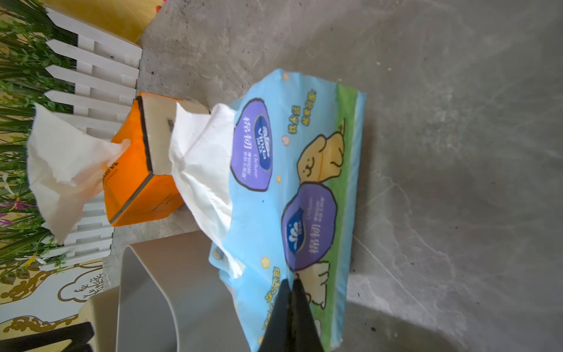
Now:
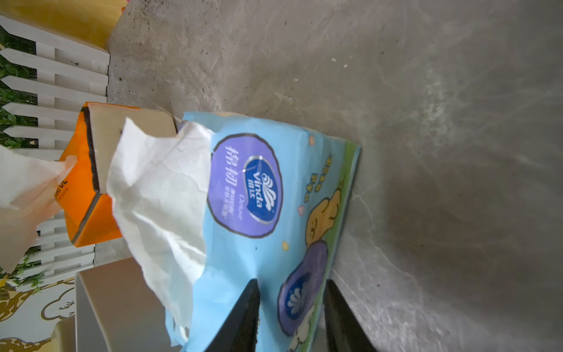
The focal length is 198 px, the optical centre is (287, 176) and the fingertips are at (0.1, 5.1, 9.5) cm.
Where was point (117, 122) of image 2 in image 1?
[165, 111]
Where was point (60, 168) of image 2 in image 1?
[117, 149]
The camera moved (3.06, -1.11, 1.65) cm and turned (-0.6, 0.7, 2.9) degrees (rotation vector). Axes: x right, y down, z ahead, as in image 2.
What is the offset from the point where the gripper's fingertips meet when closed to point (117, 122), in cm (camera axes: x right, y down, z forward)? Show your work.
Same point in image 1: (165, 111)
Lens distortion: small
Corrected for the turn = (165, 111) rotated by (0.6, -0.7, -2.9) degrees = (158, 115)
Disparity in x = 158 - 117 = 41 px
Pixels from centre = 158 - 287 = -129 px
Depth = (focal length * move right - pixels from centre * move ahead) / disparity = (198 * 3.06 - (-129) * 1.65) / 41 = (605.88 - (-212.85)) / 41 = 818.73 / 41 = 20.0 cm
Right of the camera ≈ -17.2 cm
Down from the camera ≈ -5.1 cm
From the fingertips = (right, down, depth) - fingertips = (-17.2, -5.1, 20.0) - (0.1, 5.1, 9.5) = (-17.3, -10.2, 10.5) cm
Is that point where the fingertips would close? no
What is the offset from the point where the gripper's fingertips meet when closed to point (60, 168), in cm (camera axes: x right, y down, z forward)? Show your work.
Same point in image 1: (117, 149)
Lens distortion: small
Corrected for the turn = (117, 149) rotated by (0.6, -0.7, -2.9) degrees = (111, 155)
Disparity in x = 111 - 60 = 51 px
Pixels from centre = 111 - 287 = -176 px
Depth = (focal length * move right - pixels from centre * move ahead) / disparity = (198 * 3.06 - (-176) * 1.65) / 51 = (605.88 - (-290.4)) / 51 = 896.28 / 51 = 17.6 cm
Right of the camera = (x - centre x) * depth / focal length = (60 - 287) * 17.6 / 198 = -20.2 cm
Down from the camera = (y - centre y) * depth / focal length = (168 - 176) * 17.6 / 198 = -0.7 cm
From the fingertips = (right, down, depth) - fingertips = (-20.2, -0.7, 17.6) - (0.1, 5.1, 9.5) = (-20.3, -5.8, 8.1) cm
Is that point where the fingertips would close? no
